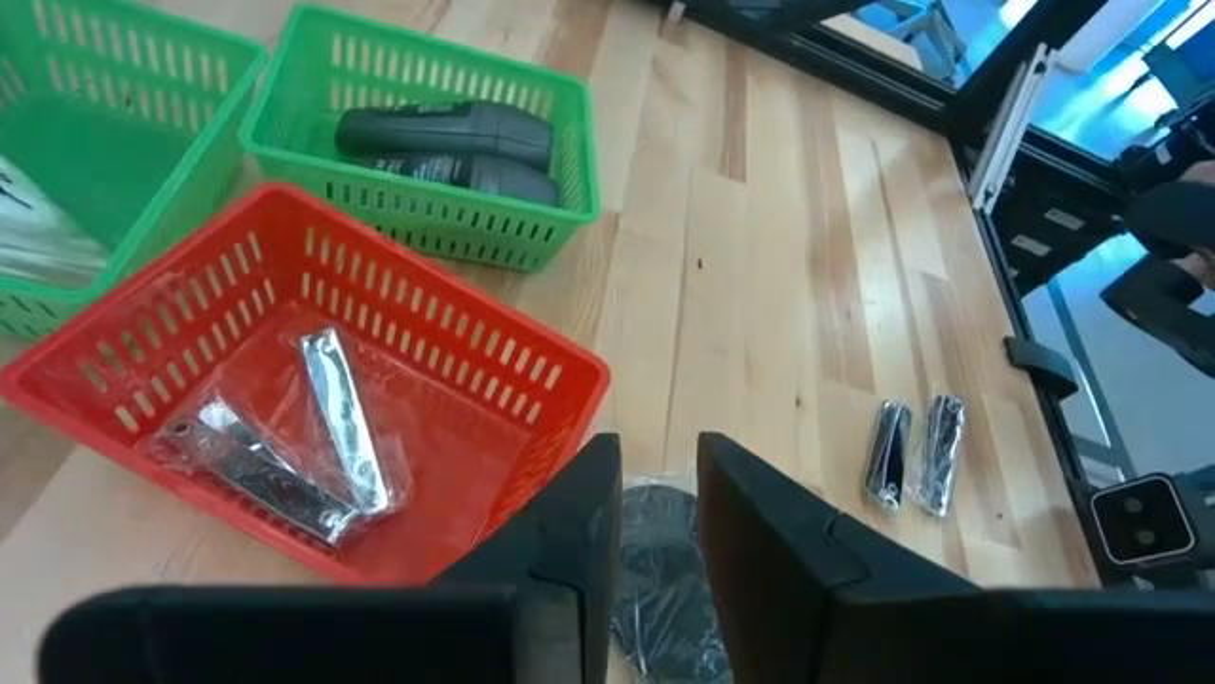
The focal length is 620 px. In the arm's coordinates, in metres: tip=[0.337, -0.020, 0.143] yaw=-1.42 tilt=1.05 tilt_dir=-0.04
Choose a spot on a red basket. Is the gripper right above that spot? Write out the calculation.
Red basket: at (285, 259)
Where the gripper would land: (504, 646)
Error right in the picture ≈ -0.113 m
Error up in the picture ≈ 0.130 m
Picture right, in the arm's axes = (cos(yaw), sin(yaw)) = (cos(-1.42), sin(-1.42)) = (0.150, -0.989)
Picture up, in the arm's axes = (-sin(yaw), cos(yaw)) = (0.989, 0.150)
Move = error right * picture right + error up * picture up = -0.113 * (0.150, -0.989) + 0.130 * (0.989, 0.150) = (0.112, 0.131) m
Target = tip + move = (0.337, -0.020) + (0.112, 0.131) = (0.449, 0.111) m
Distance to move = sqrt(0.112^2 + 0.131^2) = 0.172 m
Lined up (within 0.02 m)? 0.172 >= 0.02, so no
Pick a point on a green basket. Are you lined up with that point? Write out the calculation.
Green basket: at (352, 63)
Where the gripper would land: (504, 646)
Error right in the picture ≈ -0.121 m
Error up in the picture ≈ 0.263 m
Picture right, in the arm's axes = (cos(yaw), sin(yaw)) = (cos(-1.42), sin(-1.42)) = (0.150, -0.989)
Picture up, in the arm's axes = (-sin(yaw), cos(yaw)) = (0.989, 0.150)
Move = error right * picture right + error up * picture up = -0.121 * (0.150, -0.989) + 0.263 * (0.989, 0.150) = (0.242, 0.159) m
Target = tip + move = (0.337, -0.020) + (0.242, 0.159) = (0.579, 0.139) m
Distance to move = sqrt(0.242^2 + 0.159^2) = 0.290 m
Lined up (within 0.02 m)? 0.290 >= 0.02, so no
